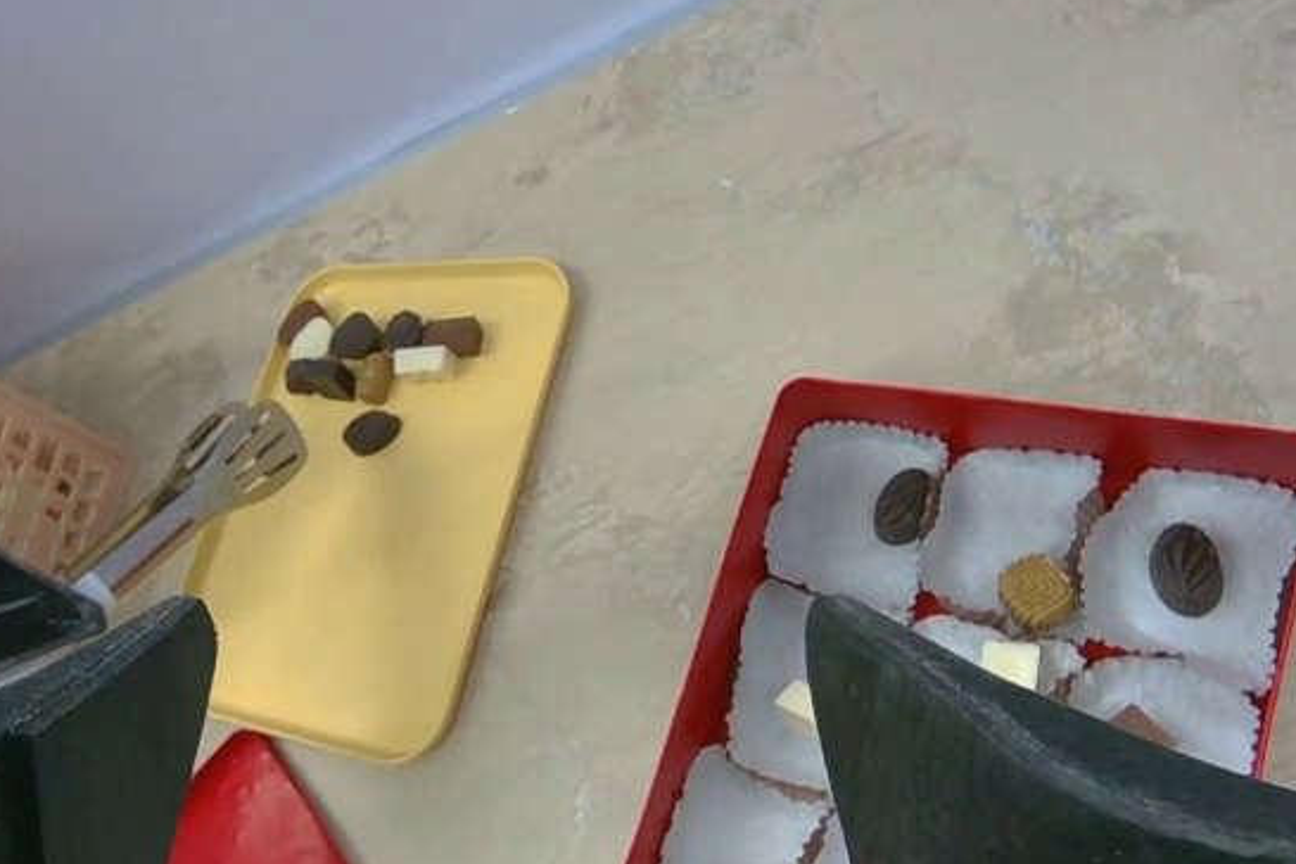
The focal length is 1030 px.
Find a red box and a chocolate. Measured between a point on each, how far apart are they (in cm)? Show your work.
Red box: at (1138, 445), depth ~ 40.9 cm
Chocolate: at (1188, 570), depth ~ 39.5 cm
Difference across the image ~ 5.1 cm
Depth difference = 40.9 - 39.5 = 1.4 cm
Distance = sqrt(difference across the image**2 + depth difference**2) = sqrt(5.1**2 + 1.4**2) = 5.3 cm
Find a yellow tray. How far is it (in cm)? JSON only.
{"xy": [340, 575], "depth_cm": 60.9}
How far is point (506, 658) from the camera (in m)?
0.539
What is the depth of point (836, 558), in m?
0.463
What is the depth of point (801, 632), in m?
0.454
